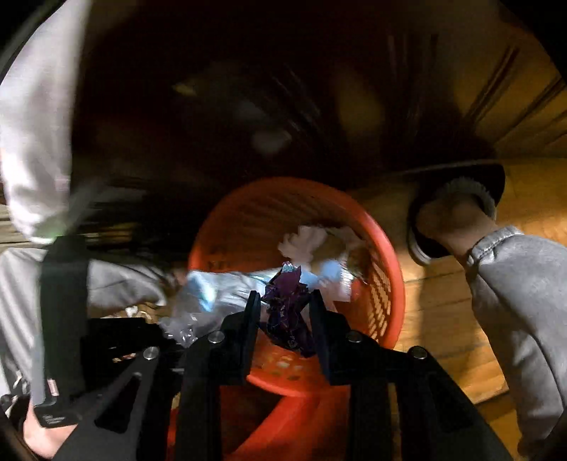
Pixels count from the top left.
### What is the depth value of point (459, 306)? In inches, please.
12.0

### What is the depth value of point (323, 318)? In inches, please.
3.5

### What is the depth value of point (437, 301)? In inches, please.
12.7

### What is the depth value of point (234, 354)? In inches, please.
2.7

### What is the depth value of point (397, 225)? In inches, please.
13.3

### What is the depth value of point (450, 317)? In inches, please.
12.3

